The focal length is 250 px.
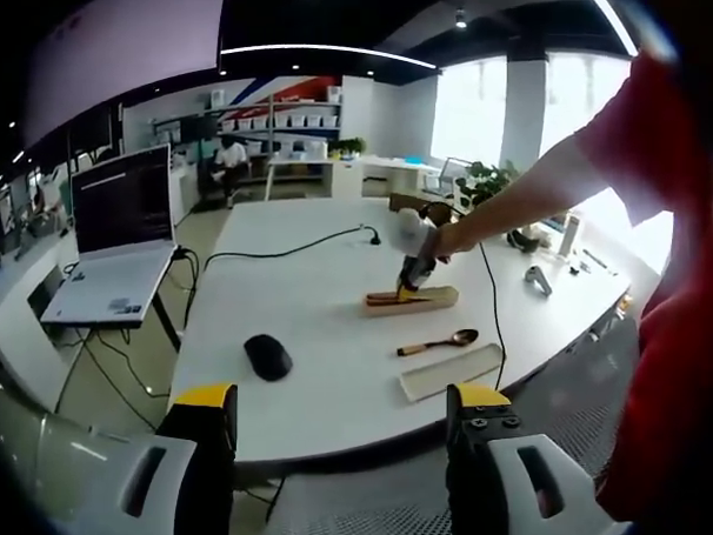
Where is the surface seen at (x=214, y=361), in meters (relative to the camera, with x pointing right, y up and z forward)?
(-0.256, -0.168, 0.374)

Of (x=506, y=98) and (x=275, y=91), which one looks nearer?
(x=506, y=98)

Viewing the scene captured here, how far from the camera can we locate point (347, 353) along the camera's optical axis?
433 millimetres

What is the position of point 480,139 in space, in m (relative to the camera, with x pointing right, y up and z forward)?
(1.856, 1.930, 3.042)

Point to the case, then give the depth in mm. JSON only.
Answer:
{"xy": [408, 300], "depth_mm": 555}

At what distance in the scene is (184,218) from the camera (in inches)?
134.21

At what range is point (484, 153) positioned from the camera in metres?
3.038

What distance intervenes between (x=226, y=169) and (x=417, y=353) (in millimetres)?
4322

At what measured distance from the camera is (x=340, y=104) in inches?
180.68

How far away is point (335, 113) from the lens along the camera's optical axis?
4.719 m

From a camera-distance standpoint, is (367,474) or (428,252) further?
(428,252)

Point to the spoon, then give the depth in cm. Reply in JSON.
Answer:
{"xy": [437, 342], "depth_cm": 46.0}

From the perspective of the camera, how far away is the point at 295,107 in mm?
4485

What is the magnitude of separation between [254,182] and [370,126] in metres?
2.854

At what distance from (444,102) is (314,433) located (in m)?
4.953

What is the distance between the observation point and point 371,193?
4.343 m

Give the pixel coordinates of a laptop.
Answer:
(106, 281)

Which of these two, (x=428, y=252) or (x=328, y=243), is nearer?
(x=428, y=252)

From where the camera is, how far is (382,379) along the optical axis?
387 millimetres

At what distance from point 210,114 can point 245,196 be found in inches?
100.36
